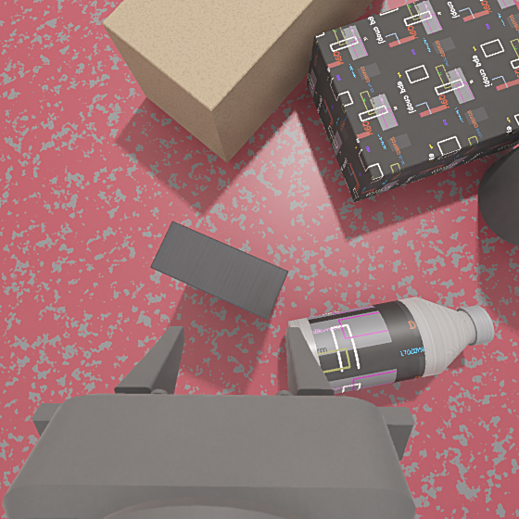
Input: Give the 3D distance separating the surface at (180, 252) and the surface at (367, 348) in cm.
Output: 14.8 cm
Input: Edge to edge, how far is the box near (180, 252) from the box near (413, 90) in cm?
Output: 10.0 cm
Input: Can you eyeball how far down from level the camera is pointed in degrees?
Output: 83 deg
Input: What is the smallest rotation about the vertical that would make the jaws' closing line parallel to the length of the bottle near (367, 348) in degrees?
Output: 11 deg
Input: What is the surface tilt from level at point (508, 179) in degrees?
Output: 89 deg
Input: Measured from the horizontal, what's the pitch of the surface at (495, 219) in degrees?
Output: 89 deg
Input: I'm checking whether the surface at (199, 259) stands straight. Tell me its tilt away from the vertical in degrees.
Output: 90 deg
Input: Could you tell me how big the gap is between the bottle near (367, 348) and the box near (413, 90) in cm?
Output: 9.4 cm
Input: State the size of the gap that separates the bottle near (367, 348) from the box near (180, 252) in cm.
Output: 1.7 cm
